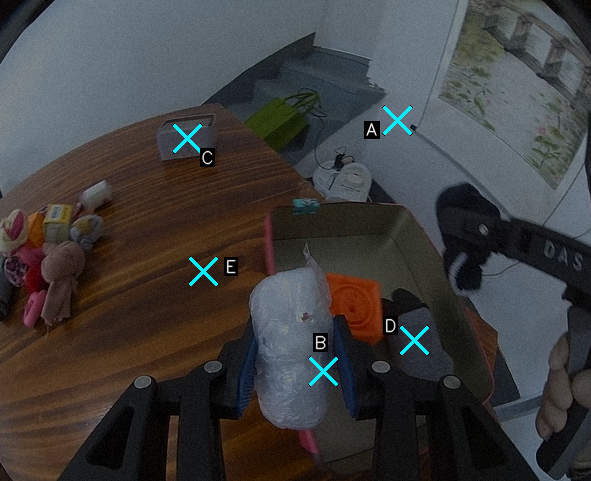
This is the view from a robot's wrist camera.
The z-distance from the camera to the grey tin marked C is 14.7 inches.
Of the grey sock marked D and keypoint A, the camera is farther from keypoint A.
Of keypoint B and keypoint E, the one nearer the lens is keypoint B.
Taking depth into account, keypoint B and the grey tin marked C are 16.8 inches apart.
